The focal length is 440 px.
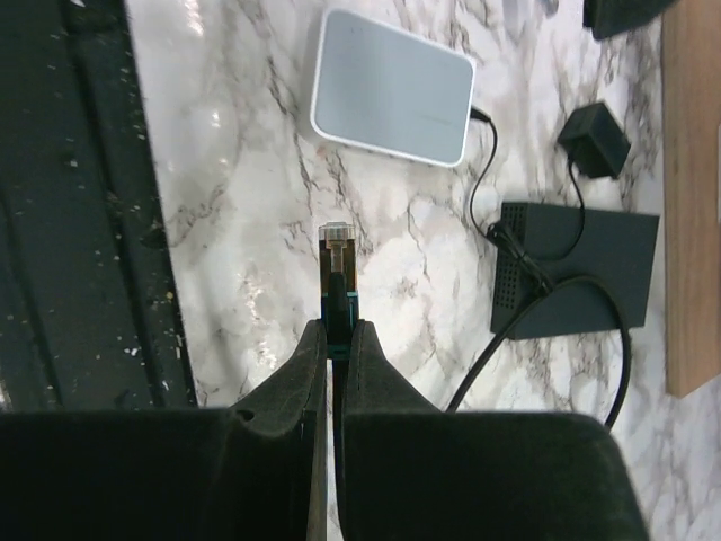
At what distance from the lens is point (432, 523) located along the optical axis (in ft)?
0.096

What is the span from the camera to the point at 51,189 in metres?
0.203

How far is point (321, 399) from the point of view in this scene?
0.282 feet

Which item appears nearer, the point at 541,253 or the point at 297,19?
the point at 297,19

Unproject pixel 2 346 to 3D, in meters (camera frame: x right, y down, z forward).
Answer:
(-0.166, 0.034, 0.201)

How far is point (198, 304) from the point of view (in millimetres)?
238

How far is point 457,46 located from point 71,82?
0.226 metres

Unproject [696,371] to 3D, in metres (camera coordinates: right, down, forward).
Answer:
(0.353, 0.104, 0.463)

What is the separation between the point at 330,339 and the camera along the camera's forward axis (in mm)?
126

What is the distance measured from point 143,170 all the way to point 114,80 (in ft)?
0.144

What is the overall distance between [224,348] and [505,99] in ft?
0.834

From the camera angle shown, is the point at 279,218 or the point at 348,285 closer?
the point at 348,285

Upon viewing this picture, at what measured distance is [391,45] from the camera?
0.806ft

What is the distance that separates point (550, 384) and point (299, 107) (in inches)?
11.89

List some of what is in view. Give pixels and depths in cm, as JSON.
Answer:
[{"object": "small adapter", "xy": [597, 141], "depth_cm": 32.5}, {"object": "marble table", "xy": [259, 225], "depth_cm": 24.8}, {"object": "white switch", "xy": [392, 88], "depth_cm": 25.0}, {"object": "plug", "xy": [337, 250], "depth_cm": 13.8}, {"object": "black power brick", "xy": [575, 271], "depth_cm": 33.4}, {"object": "wooden board", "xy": [693, 192], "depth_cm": 41.6}]

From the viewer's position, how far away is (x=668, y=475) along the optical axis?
1.612ft

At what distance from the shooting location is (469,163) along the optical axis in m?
0.308

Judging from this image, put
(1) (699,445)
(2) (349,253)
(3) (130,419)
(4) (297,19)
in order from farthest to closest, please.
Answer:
(1) (699,445), (4) (297,19), (2) (349,253), (3) (130,419)
